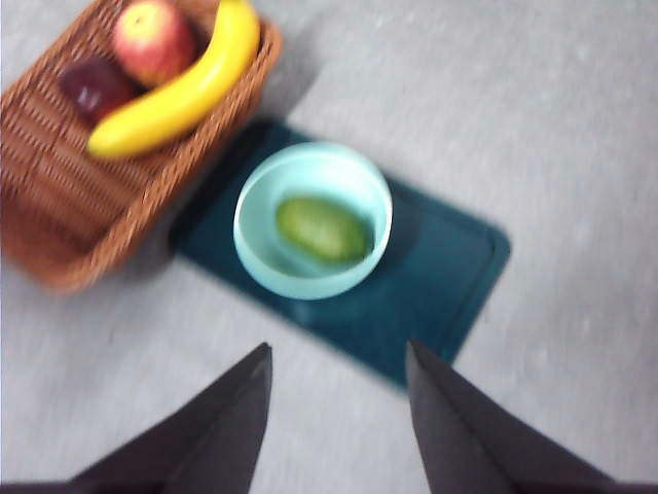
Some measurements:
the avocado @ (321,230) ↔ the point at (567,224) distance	20.8 centimetres.
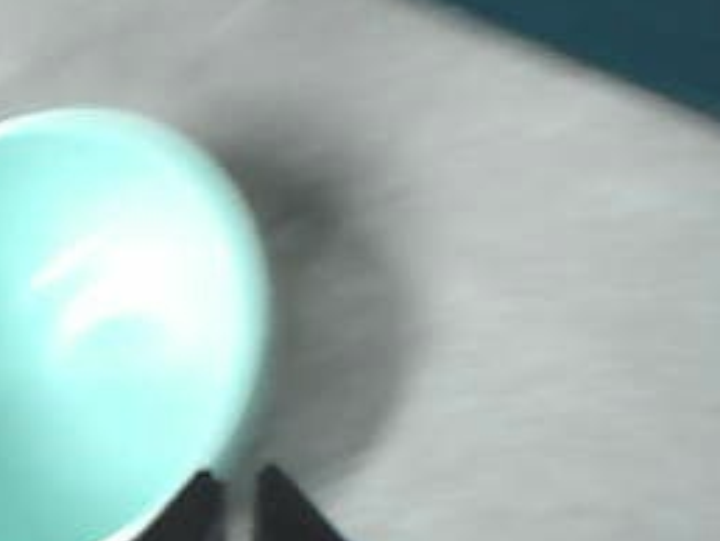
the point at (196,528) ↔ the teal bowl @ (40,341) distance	27.0 centimetres.
